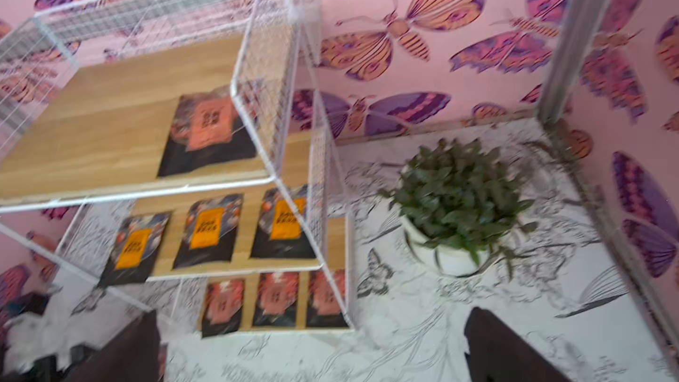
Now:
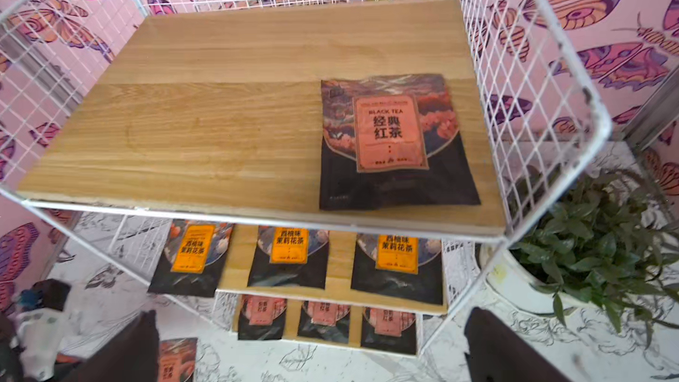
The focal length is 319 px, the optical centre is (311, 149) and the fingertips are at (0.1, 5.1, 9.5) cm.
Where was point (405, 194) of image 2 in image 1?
[211, 159]
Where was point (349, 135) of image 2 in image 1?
[187, 128]
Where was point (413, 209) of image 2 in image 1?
[213, 167]
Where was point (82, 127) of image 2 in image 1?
[19, 154]
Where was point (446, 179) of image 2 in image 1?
[240, 145]
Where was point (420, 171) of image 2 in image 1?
[224, 144]
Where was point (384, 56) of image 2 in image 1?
[230, 72]
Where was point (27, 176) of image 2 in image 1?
out of view
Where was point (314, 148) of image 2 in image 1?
[165, 141]
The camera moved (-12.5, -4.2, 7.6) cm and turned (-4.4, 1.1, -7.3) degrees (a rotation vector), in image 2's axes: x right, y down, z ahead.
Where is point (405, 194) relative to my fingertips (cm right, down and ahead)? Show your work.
Match in image 1: (211, 159)
Lens distortion: small
Corrected for the turn = (211, 159) rotated by (4.4, -1.1, 7.3) degrees = (205, 121)
Disparity in x = 205 − 405 = -200 px
Pixels from centre = 205 − 311 = -106 px
Depth = (focal length × move right − pixels from centre × move ahead) ÷ disparity = (319 × (-12.5) − (-106) × 7.6) ÷ (-200) = (-3987.5 − (-805.6)) ÷ (-200) = -3181.9 ÷ (-200) = 15.9 cm
Right of the camera = (x − centre x) × depth ÷ focal length = (405 − 311) × 15.9 ÷ 319 = 4.7 cm
Down from the camera = (y − centre y) × depth ÷ focal length = (194 − 149) × 15.9 ÷ 319 = 2.2 cm
From the fingertips = (right, down, depth) − fingertips = (4.7, 2.2, 15.9) − (0.1, 5.1, 9.5) = (4.6, -2.9, 6.4) cm
If I closed now, would that point be between the fingertips? no
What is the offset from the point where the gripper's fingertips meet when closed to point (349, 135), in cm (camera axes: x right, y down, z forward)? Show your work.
Match in image 1: (187, 128)
Lens distortion: small
Corrected for the turn = (187, 128) rotated by (4.4, -1.1, 7.3) degrees = (184, 87)
Disparity in x = 184 − 349 = -165 px
Pixels from centre = 184 − 311 = -127 px
Depth = (focal length × move right − pixels from centre × move ahead) ÷ disparity = (319 × (-12.5) − (-127) × 7.6) ÷ (-165) = (-3987.5 − (-965.2)) ÷ (-165) = -3022.3 ÷ (-165) = 18.3 cm
Right of the camera = (x − centre x) × depth ÷ focal length = (349 − 311) × 18.3 ÷ 319 = 2.2 cm
Down from the camera = (y − centre y) × depth ÷ focal length = (135 − 149) × 18.3 ÷ 319 = -0.8 cm
From the fingertips = (right, down, depth) − fingertips = (2.2, -0.8, 18.3) − (0.1, 5.1, 9.5) = (2.1, -5.9, 8.8) cm
If I closed now, would that point be between the fingertips? no
